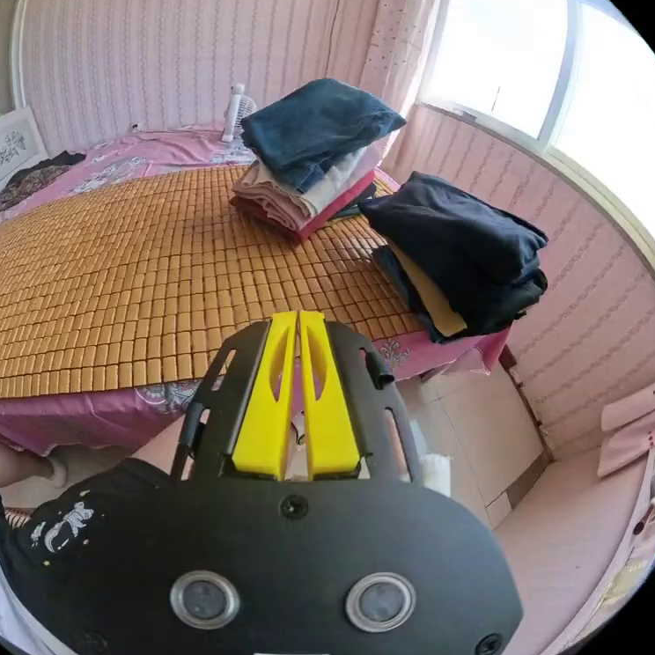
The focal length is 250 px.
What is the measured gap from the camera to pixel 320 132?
399 millimetres

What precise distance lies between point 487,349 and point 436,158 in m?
1.275

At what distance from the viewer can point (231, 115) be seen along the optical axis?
896 mm

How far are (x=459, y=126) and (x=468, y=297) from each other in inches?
57.21

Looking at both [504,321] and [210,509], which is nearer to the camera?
[210,509]

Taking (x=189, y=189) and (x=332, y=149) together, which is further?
(x=189, y=189)

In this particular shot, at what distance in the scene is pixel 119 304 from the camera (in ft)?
1.142

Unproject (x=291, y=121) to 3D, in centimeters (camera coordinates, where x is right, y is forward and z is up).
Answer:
(-6.3, 41.5, 43.9)

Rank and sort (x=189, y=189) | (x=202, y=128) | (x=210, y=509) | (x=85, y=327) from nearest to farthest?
(x=210, y=509), (x=85, y=327), (x=189, y=189), (x=202, y=128)

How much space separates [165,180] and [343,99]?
2.198 feet

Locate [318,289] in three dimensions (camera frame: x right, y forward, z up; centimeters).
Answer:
(-1.7, 46.6, 7.3)

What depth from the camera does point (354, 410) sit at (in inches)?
2.89

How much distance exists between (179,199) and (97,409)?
24.40 inches

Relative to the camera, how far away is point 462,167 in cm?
117.0

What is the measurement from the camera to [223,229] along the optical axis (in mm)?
530

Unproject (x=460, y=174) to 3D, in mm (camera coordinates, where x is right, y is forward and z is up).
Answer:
(823, 1196, 881)

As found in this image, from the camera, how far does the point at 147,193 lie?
23.38 inches

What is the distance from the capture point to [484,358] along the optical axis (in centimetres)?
78.4

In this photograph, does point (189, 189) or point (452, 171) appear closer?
point (189, 189)

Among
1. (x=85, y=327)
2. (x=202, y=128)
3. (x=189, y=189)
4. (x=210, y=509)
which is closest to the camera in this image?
(x=210, y=509)

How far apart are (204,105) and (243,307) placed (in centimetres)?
179.6

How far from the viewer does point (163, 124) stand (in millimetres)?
1132

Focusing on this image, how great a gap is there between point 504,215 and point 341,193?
336mm
